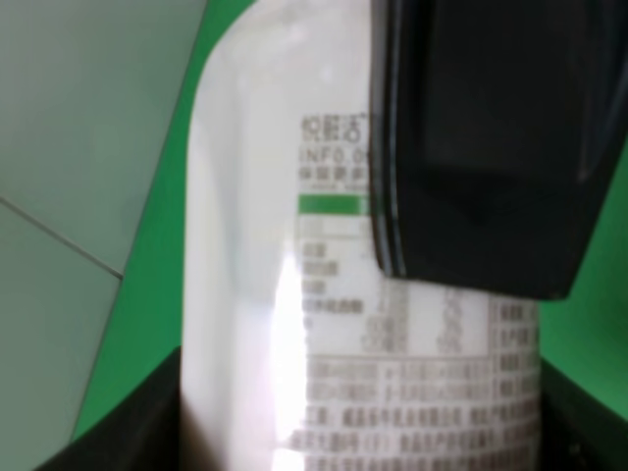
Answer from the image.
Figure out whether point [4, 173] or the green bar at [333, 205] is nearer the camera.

green bar at [333, 205]

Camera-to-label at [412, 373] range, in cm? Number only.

7

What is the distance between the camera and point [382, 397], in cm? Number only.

7

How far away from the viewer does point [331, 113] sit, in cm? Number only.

7

